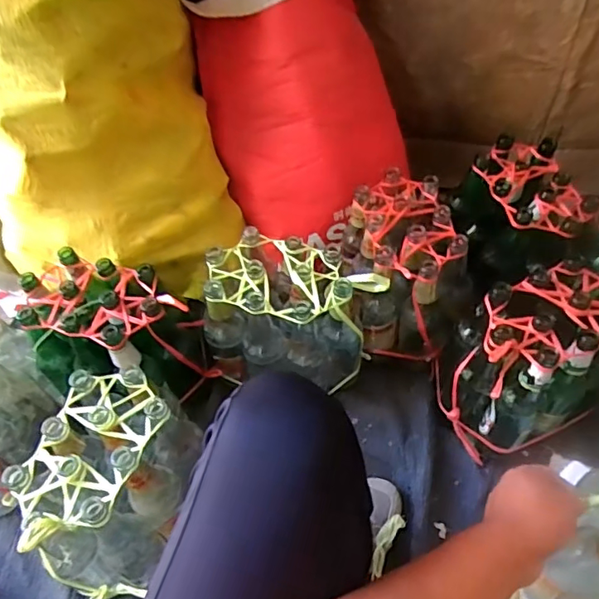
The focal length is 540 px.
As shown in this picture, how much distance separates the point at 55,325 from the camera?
2.548 ft

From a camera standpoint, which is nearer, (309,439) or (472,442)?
(309,439)

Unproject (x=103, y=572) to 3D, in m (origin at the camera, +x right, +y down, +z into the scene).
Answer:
(-0.254, 0.355, 0.698)

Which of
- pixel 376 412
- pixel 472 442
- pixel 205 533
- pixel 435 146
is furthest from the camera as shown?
pixel 435 146

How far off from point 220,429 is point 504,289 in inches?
20.46

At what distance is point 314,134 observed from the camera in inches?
36.03

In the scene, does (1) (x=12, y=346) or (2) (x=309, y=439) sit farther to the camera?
(1) (x=12, y=346)

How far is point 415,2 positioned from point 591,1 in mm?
276

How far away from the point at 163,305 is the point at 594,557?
1.957ft

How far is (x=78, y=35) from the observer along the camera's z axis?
72.3 cm

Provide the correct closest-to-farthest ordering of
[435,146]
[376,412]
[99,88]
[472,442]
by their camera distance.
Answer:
[99,88] → [472,442] → [376,412] → [435,146]

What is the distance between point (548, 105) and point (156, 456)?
926 mm

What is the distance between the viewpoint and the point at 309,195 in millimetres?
953

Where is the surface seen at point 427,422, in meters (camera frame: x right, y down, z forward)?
(0.214, 0.205, 0.905)

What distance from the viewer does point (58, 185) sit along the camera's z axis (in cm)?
83.5

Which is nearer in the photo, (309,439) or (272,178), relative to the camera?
(309,439)

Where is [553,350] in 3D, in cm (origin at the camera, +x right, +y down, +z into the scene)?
(32.8, 6.7, 70.5)

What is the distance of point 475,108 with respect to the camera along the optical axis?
106.6cm

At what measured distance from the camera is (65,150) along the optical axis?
2.579 feet

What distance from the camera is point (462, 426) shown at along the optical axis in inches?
34.56

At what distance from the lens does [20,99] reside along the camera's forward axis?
2.435 ft

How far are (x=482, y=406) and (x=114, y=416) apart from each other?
0.54 m

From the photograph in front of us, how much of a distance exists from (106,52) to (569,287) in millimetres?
737
